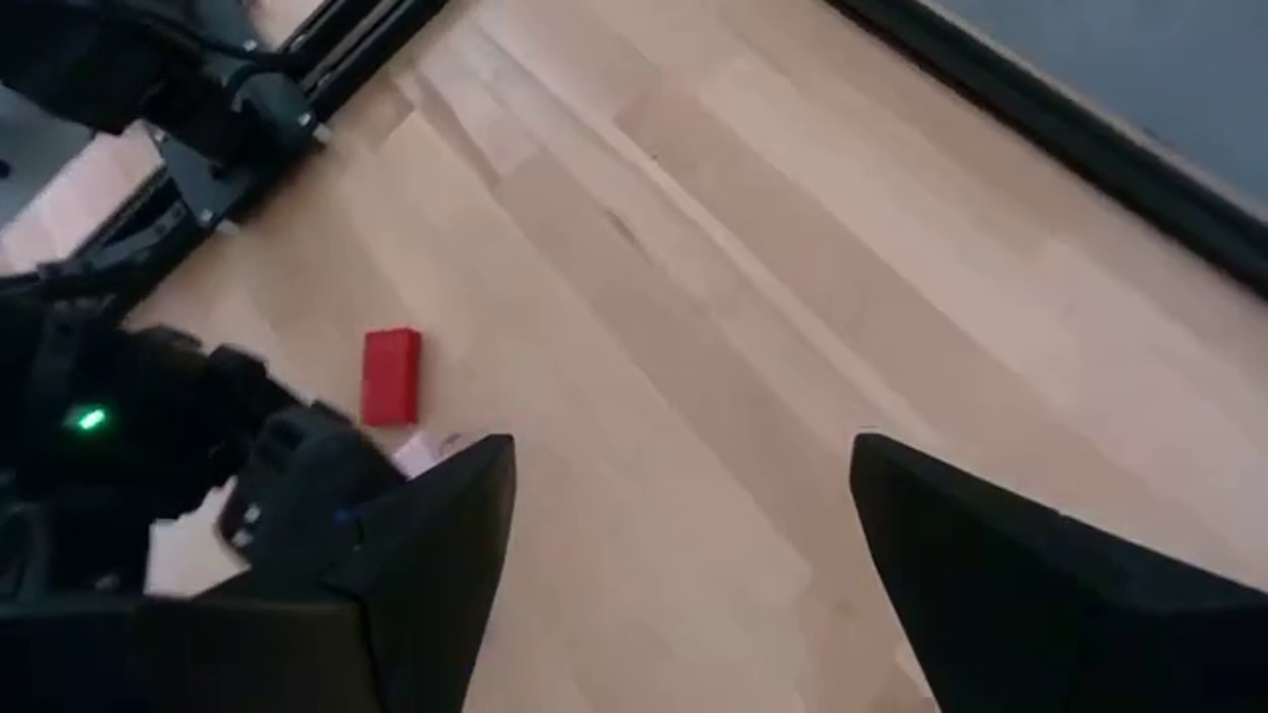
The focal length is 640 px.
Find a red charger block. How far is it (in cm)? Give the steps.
Location: (393, 345)
Opposite edges: (389, 425), (393, 330)
Apparent size = sqrt((393 - 389)**2 + (425 - 330)**2) = 95 px
True size ~ 6.2 cm
Depth = focal length * true size / apparent size = 640 * 6.2 / 95 = 41.8 cm
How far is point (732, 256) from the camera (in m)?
0.383
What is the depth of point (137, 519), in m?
0.236
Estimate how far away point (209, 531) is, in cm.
44.7
